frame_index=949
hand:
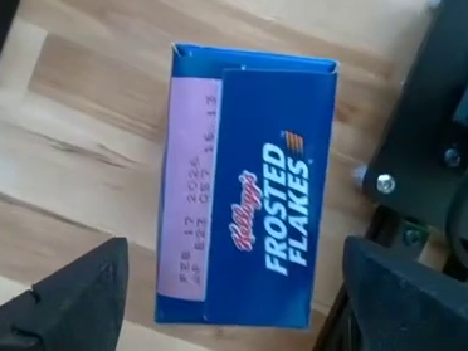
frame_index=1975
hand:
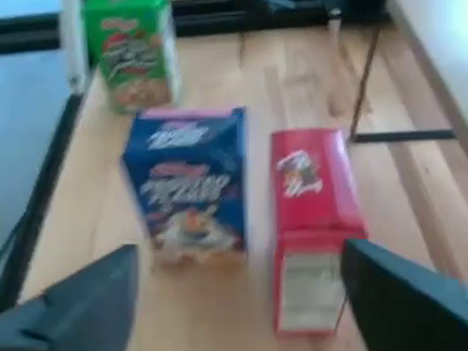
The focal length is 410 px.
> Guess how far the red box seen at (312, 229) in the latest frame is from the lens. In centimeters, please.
19.0 cm.
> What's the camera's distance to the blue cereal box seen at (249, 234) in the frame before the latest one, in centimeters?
9.9 cm.
